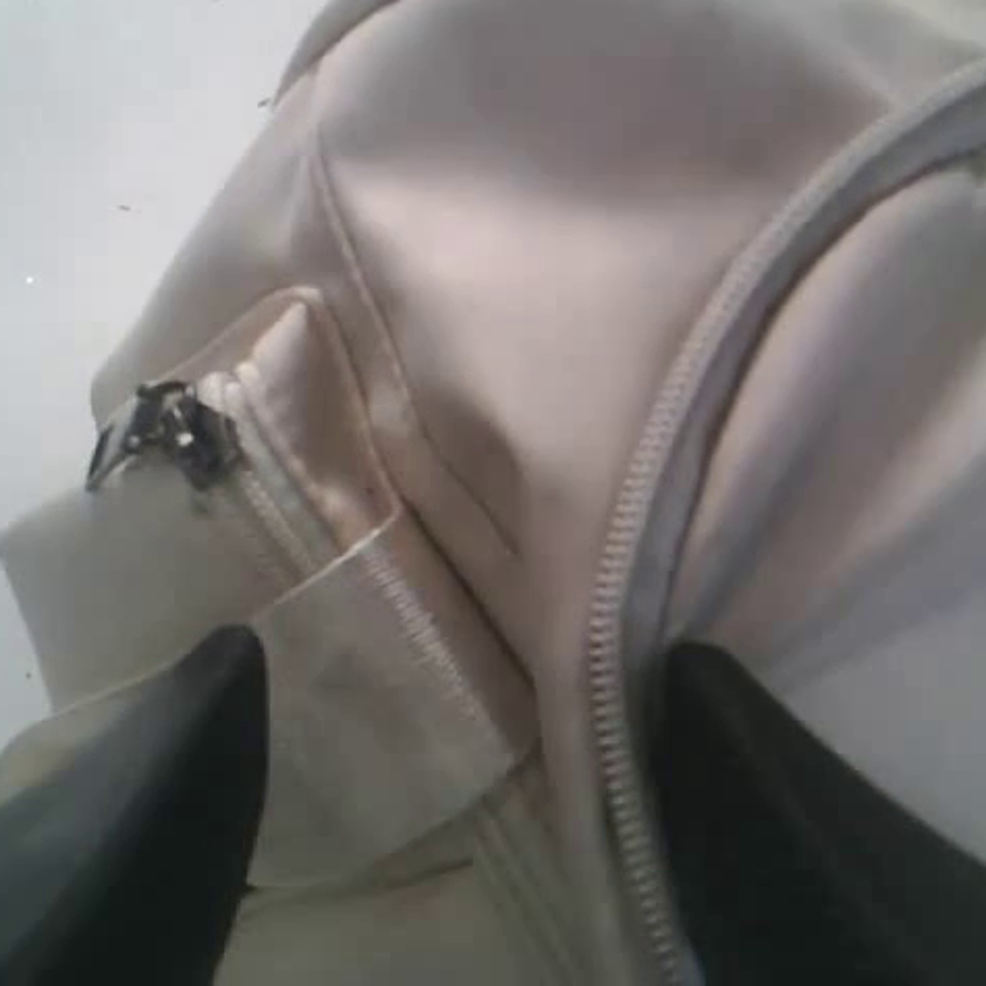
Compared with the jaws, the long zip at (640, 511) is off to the right.
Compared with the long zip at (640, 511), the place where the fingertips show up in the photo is lower.
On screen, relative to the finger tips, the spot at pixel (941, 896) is lower.
